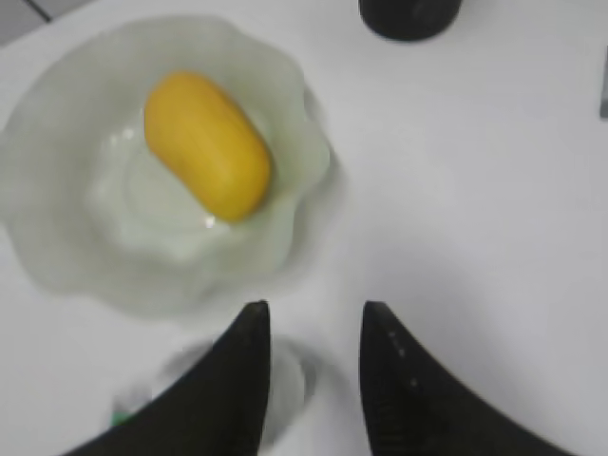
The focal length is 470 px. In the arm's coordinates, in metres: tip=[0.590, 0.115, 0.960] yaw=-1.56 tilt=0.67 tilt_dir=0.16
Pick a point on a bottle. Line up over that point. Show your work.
Bottle: at (397, 19)
Spot straight below the gripper: (340, 344)
Offset right in the image ≈ 0.044 m
Offset up in the image ≈ 0.226 m
Image right, in the arm's axes = (cos(yaw), sin(yaw)) = (cos(-1.56), sin(-1.56)) = (0.011, -1.000)
Image up, in the arm's axes = (-sin(yaw), cos(yaw)) = (1.000, 0.011)
Move = offset right × image right + offset up × image up = 0.044 × (0.011, -1.000) + 0.226 × (1.000, 0.011) = (0.226, -0.042) m
New position = tip + move = (0.590, 0.115) + (0.226, -0.042) = (0.816, 0.073) m
Distance to move = √(0.226² + (-0.042)²) = 0.230 m
Already lined up (within 0.02 m)? 0.230 ≥ 0.02, so no
